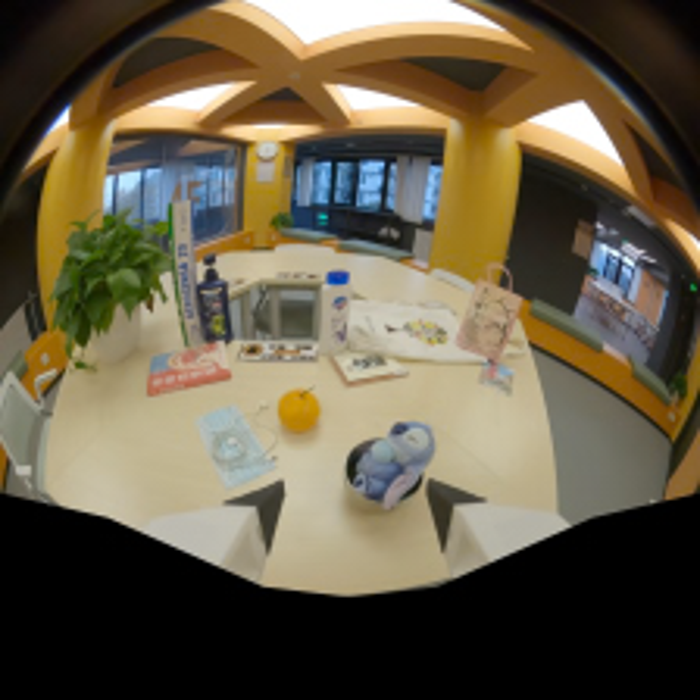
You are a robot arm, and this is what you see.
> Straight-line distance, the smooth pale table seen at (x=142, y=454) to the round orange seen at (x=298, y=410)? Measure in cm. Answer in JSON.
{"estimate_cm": 30.6}
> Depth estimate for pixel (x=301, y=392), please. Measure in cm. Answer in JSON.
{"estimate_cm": 45.2}
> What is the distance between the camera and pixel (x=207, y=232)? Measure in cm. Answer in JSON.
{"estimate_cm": 380.6}
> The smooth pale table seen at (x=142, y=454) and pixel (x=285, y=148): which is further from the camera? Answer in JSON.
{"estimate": "pixel (x=285, y=148)"}
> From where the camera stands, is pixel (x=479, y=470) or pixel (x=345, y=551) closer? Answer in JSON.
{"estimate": "pixel (x=345, y=551)"}
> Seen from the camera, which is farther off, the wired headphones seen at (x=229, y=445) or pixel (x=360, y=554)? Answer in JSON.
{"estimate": "wired headphones seen at (x=229, y=445)"}
